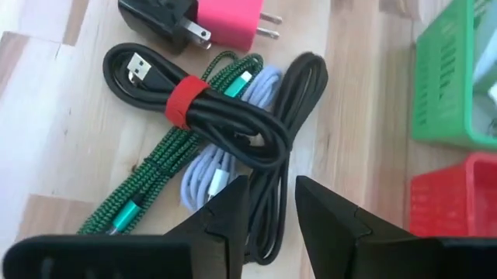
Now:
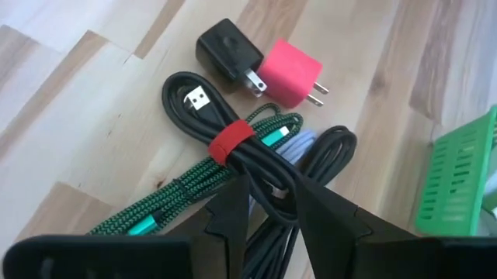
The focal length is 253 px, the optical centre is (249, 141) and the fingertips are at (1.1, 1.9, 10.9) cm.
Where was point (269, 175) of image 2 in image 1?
[239, 126]
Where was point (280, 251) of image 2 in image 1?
[273, 194]
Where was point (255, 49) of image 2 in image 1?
out of view
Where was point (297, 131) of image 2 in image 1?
[258, 71]
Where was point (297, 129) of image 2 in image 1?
[259, 69]
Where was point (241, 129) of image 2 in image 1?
[192, 84]
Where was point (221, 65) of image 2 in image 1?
[153, 24]
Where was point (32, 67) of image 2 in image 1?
out of view
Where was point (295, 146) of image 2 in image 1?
[259, 87]
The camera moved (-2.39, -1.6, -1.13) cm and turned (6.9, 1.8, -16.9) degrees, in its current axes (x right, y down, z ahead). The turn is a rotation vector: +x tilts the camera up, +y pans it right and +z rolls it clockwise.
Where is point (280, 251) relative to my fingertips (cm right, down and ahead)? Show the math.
In image 1: (273, 194)
Lens distortion: small
With the camera's turn undone = (273, 194) rotated by (-6.9, -1.8, 16.9) degrees = (244, 230)
Shift in x = 244 − 280 = -36 px
Pixels from centre = 244 − 249 = -5 px
Depth = (focal length × move right − pixels from centre × move ahead) ÷ shift = (253 × (-2.39) − (-5) × (-1.13)) ÷ (-36) = (-604.67 − 5.65) ÷ (-36) = -610.32 ÷ (-36) = 17.0 cm
Right of the camera = (x − centre x) × depth ÷ focal length = (280 − 249) × 17.0 ÷ 253 = 2.1 cm
Down from the camera = (y − centre y) × depth ÷ focal length = (251 − 141) × 17.0 ÷ 253 = 7.4 cm
From the fingertips = (right, down, depth) − fingertips = (2.1, 7.4, 17.0) − (1.1, 1.9, 10.9) = (1.0, 5.5, 6.1) cm
Would the fingertips close on that exact spot? no
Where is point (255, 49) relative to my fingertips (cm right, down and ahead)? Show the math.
In image 1: out of view, so can't triangulate
Depth by eye ≈ 17.6 cm
Right of the camera = (x − centre x) × depth ÷ focal length = (255 − 249) × 17.6 ÷ 253 = 0.4 cm
Down from the camera = (y − centre y) × depth ÷ focal length = (49 − 141) × 17.6 ÷ 253 = -6.4 cm
From the fingertips = (right, down, depth) − fingertips = (0.4, -6.4, 17.6) − (1.1, 1.9, 10.9) = (-0.7, -8.3, 6.7) cm
Would the fingertips close on that exact spot? no
